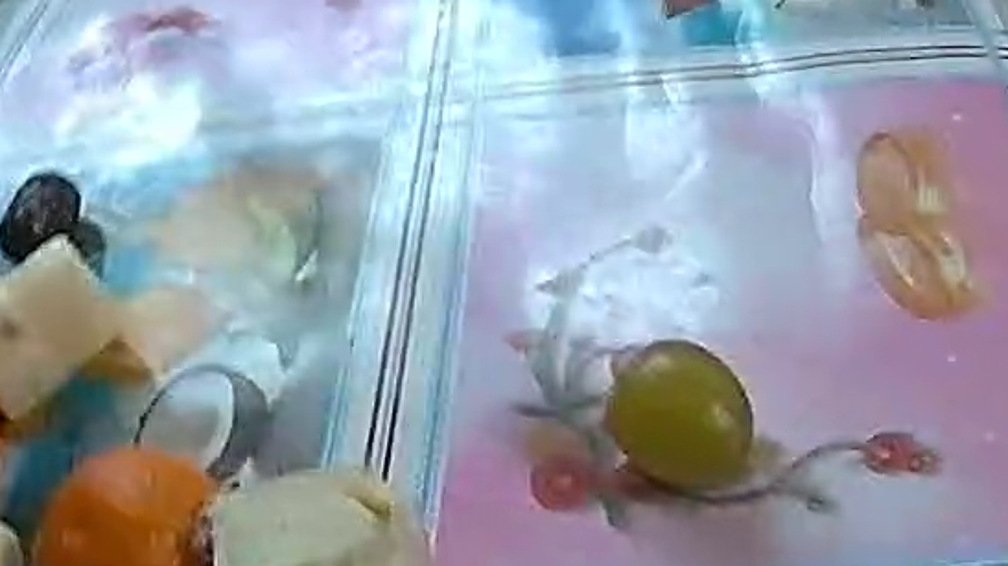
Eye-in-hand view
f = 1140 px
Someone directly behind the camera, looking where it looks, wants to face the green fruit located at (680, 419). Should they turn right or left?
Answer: right
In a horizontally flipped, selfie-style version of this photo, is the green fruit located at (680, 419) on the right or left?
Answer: left
